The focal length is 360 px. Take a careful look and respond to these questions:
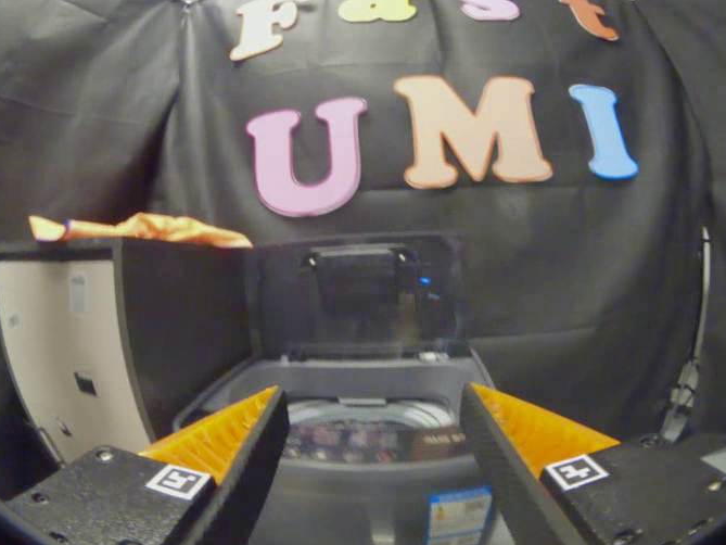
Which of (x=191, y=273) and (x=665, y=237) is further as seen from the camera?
(x=665, y=237)

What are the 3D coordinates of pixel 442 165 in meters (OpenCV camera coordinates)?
(0.159, -0.247, 0.676)

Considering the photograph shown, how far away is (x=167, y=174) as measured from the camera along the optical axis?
2.560ft

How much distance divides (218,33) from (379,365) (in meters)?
1.109

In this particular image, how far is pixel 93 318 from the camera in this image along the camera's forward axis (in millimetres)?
307

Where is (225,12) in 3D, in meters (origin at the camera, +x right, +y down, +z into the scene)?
(-0.464, -0.937, 0.772)

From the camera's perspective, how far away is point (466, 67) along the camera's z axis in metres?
0.647

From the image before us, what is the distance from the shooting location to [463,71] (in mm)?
648

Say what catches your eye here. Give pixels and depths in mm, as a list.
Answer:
- washing machine (357,292): 559 mm

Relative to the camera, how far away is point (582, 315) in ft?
2.168

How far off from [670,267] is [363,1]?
114.2 centimetres

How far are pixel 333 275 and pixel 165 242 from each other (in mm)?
258

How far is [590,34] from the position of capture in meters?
0.593

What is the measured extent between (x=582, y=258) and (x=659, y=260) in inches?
9.46

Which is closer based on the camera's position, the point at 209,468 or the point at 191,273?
the point at 209,468

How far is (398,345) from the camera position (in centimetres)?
56.5

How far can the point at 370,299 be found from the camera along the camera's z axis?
0.563 meters
